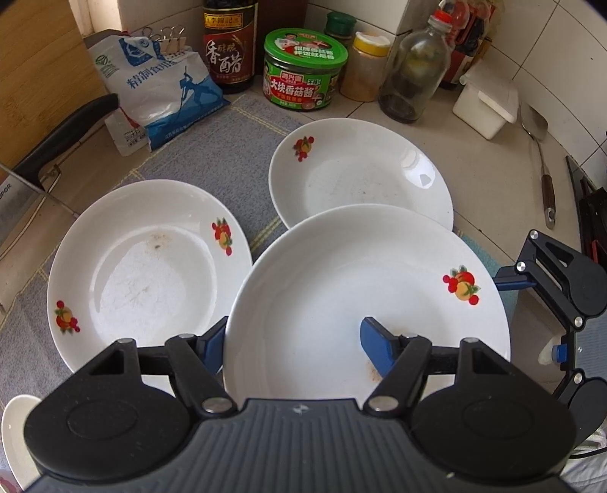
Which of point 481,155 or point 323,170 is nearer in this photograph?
point 323,170

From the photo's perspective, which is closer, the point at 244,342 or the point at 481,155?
the point at 244,342

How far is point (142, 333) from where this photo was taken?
0.641 ft

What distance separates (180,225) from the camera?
232 mm

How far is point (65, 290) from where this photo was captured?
0.18 metres

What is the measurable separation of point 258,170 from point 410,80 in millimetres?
230

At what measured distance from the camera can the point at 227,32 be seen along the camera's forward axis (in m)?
0.24

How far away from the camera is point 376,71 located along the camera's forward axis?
1.038 feet

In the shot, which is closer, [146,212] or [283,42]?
[146,212]

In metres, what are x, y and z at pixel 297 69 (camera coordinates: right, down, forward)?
(-0.002, -0.211, 0.273)

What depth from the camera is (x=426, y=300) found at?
0.17 m

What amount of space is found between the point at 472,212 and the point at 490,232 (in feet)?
0.11

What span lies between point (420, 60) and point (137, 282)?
38.9 centimetres

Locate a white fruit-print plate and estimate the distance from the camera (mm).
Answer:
(364,296), 162 mm

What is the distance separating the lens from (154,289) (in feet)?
0.69

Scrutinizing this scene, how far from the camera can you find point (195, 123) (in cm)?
29.7

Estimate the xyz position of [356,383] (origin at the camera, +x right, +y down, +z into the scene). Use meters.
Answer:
(0.031, 0.071, 0.143)

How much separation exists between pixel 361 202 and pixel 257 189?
4.04 inches
